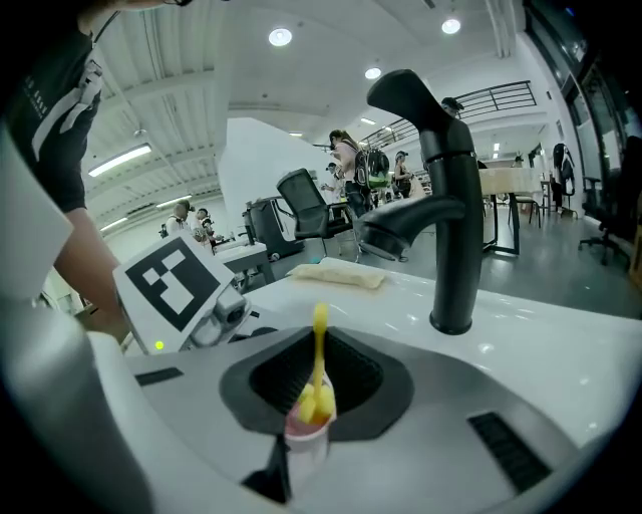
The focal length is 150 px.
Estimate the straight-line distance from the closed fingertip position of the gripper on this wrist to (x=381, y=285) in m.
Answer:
0.151

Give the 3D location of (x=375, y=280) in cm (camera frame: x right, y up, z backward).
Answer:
(8.4, -4.4, -22.4)

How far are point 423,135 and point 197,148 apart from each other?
3867mm

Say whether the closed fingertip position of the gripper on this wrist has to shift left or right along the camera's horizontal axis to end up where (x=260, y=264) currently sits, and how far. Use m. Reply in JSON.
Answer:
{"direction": "left", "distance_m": 0.407}

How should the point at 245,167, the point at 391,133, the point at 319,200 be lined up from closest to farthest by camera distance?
1. the point at 319,200
2. the point at 245,167
3. the point at 391,133

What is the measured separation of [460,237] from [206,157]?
154.54 inches

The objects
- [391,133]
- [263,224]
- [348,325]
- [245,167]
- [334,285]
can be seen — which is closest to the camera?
[348,325]

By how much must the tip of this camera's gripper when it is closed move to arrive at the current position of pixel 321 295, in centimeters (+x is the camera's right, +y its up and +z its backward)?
(0.8, -2.0, -14.1)

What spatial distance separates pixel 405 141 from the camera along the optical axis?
13.719ft

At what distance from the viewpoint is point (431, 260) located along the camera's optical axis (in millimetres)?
1262

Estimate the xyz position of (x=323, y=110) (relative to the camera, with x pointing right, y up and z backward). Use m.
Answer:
(0.105, 6.193, -5.202)

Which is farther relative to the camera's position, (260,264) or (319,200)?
(319,200)

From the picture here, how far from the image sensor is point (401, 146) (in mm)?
4399

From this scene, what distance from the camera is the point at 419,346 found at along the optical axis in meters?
0.115

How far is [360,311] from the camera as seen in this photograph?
189 millimetres

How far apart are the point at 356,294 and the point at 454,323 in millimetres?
137

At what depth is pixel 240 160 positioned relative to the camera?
273.4 centimetres

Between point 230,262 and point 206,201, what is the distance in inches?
182.69

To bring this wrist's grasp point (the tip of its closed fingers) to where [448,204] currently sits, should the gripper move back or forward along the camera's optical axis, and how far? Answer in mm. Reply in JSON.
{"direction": "back", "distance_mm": 28}

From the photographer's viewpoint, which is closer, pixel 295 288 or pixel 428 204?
pixel 428 204

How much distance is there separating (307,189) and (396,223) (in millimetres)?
1263

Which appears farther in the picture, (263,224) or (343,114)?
(343,114)

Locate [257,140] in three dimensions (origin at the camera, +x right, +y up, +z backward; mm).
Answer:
(-1549, 2726, -3022)

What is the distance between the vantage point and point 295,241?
2711 mm

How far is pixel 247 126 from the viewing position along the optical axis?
2.837 meters

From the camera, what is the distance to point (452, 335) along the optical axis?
0.106 meters

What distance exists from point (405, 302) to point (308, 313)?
137 millimetres
